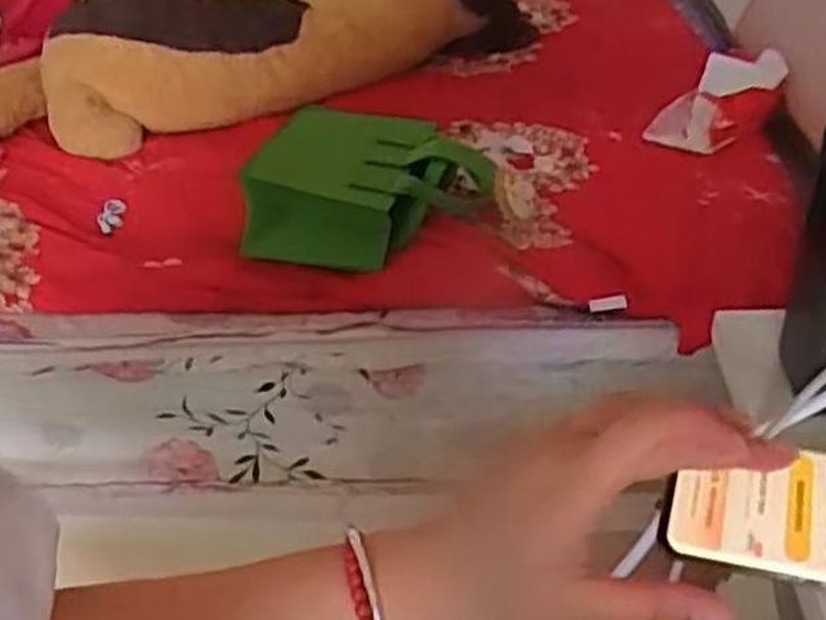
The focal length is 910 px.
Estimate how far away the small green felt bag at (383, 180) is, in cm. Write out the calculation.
Opposite edges: (242, 166), (493, 196)
True span ≈ 29.6 cm
Span in the image = √((493 - 242)² + (196 - 166)²) = 253 px
Depth = focal length × true span / span in the image = 910 × 29.6 / 253 = 106.5 cm
